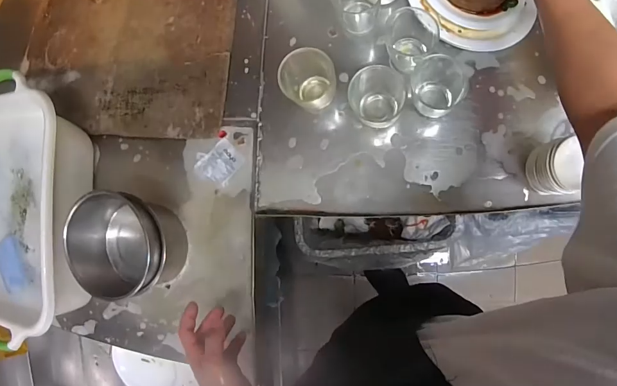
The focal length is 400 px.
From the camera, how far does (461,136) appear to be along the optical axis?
1.866 ft

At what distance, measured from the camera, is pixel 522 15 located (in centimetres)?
52.8

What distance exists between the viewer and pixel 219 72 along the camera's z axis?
2.086ft

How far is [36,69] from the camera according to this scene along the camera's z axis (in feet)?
2.353

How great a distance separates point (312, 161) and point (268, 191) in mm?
83

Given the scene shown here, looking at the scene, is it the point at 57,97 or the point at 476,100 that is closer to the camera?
the point at 476,100

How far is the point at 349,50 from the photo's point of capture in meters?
0.628

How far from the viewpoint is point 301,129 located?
615 millimetres

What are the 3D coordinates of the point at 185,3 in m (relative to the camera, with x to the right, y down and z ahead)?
(-0.240, -0.346, 0.659)

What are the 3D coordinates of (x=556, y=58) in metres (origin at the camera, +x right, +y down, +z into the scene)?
(0.269, -0.135, 0.348)

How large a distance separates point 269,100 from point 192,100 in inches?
5.33

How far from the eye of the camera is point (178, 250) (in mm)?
643

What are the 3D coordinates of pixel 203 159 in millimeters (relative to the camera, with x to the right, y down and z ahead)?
(-175, -52, 643)

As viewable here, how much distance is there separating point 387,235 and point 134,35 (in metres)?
0.719

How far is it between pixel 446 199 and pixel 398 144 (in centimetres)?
11.1

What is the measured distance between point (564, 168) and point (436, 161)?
19.5 cm

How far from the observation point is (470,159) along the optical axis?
0.564 meters

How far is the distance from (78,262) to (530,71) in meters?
0.808

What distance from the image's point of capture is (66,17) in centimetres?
71.6
